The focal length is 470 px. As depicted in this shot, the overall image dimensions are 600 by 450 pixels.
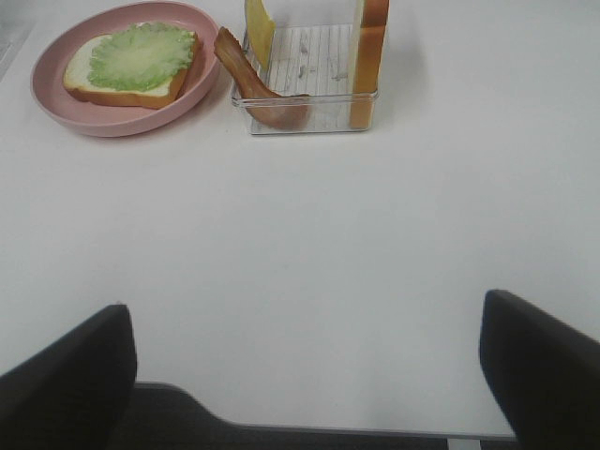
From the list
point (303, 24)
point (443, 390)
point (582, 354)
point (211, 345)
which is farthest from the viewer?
point (303, 24)

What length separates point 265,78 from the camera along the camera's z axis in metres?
0.505

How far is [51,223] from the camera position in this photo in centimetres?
42.2

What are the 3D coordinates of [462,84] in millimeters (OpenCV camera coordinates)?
(160, -122, 466)

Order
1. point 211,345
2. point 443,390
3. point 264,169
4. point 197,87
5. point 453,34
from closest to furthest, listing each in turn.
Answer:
1. point 443,390
2. point 211,345
3. point 264,169
4. point 197,87
5. point 453,34

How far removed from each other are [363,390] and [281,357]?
6.0cm

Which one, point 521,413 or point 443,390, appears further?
point 443,390

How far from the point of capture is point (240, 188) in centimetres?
42.2

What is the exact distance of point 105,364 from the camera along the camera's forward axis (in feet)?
0.339

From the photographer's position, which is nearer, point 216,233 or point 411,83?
point 216,233

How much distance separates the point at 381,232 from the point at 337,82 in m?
0.188

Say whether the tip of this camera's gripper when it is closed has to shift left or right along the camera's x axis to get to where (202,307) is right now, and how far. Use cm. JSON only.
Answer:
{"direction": "left", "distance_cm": 7.5}

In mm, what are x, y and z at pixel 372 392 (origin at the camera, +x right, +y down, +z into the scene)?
(48, 122, 313)

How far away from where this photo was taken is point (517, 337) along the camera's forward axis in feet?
0.335

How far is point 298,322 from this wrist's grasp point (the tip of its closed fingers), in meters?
0.231

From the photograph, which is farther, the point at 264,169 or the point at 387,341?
the point at 264,169

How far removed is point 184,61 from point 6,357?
0.316 metres

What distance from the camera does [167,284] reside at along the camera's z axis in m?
0.374

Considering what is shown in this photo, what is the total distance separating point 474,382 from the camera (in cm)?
31.0

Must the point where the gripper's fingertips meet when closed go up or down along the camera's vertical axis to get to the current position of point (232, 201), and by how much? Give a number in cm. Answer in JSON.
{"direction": "up", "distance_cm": 3.7}

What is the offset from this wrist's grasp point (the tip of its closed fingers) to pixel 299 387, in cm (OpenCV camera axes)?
(-0.1, 9.1, 19.9)

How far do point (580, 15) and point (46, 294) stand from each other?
1.927ft

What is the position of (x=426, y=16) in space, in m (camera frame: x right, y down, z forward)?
(0.142, -0.216, 0.533)

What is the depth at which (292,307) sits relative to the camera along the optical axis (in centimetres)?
35.2

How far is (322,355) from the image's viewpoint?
1.081 feet

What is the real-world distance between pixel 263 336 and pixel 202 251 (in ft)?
0.298

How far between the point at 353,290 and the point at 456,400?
9.9 centimetres
